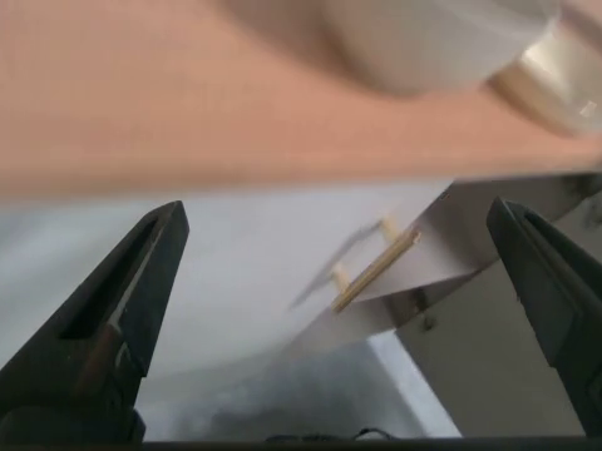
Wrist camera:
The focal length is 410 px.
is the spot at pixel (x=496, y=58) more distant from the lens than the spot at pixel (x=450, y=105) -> Nope.
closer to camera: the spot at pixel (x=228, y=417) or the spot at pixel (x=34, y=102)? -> The spot at pixel (x=34, y=102).
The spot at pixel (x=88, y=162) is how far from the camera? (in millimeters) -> ~133 mm.
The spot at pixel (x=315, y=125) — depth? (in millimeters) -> ~194 mm.
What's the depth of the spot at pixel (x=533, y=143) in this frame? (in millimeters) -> ~284 mm.
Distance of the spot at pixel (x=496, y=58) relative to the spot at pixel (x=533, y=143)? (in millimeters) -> ~107 mm.
